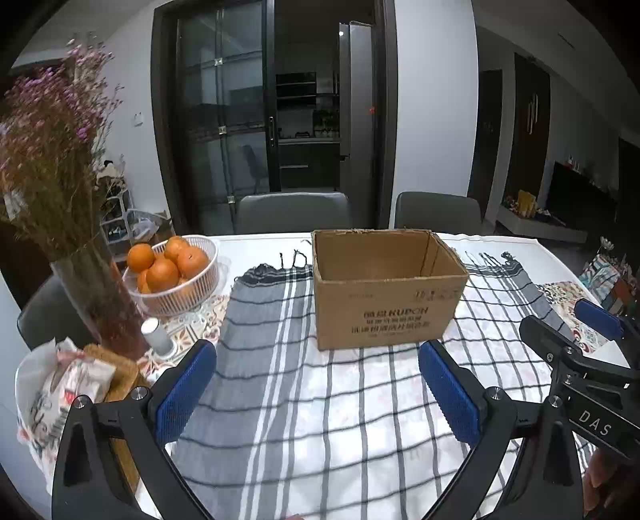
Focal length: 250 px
(1) How much more remote from the camera is point column 124, row 302 than point column 185, row 440? Measure in cm. Roughly is fine.
Solution: approx. 9 cm
(2) Does the camera see point column 239, row 344 at a greater distance than point column 471, row 229? Reply YES or NO.
Solution: NO
(3) camera to point column 309, row 134 distance pls
Measure in cm. Roughly is fine.
Solution: approx. 320 cm
(4) Please tell me the depth of point column 282, row 162 as seen from the camera. Measure in cm. Roughly is fine.
Solution: approx. 315 cm
